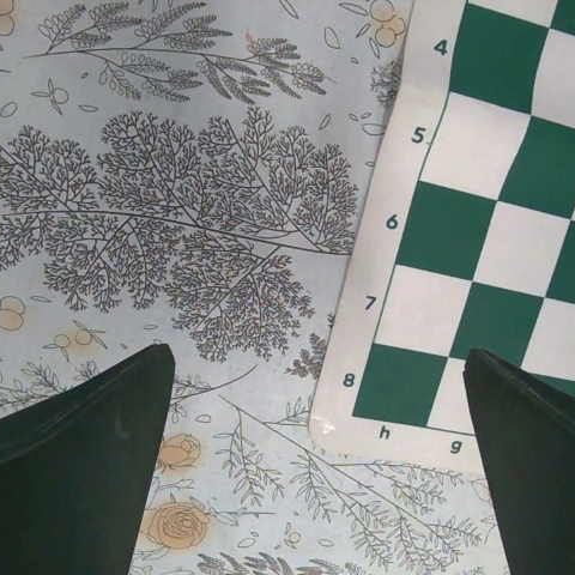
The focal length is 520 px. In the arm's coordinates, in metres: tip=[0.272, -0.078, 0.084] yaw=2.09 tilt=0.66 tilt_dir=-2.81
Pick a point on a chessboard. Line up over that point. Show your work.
Chessboard: pixel (560, 90)
Going straight down, the gripper lands at: (298, 296)
Error right in the picture ≈ 0.112 m
Error up in the picture ≈ 0.087 m
Picture right, in the arm's axes = (cos(yaw), sin(yaw)) = (cos(2.09), sin(2.09)) = (-0.496, 0.868)
Picture up, in the arm's axes = (-sin(yaw), cos(yaw)) = (-0.868, -0.496)
Move = error right × picture right + error up × picture up = 0.112 × (-0.496, 0.868) + 0.087 × (-0.868, -0.496) = (-0.131, 0.054) m
New position = tip + move = (0.272, -0.078) + (-0.131, 0.054) = (0.141, -0.024) m
Distance to move = √((-0.131)² + 0.054²) = 0.142 m
Lined up before moving (within 0.02 m)? 0.142 ≥ 0.02, so no
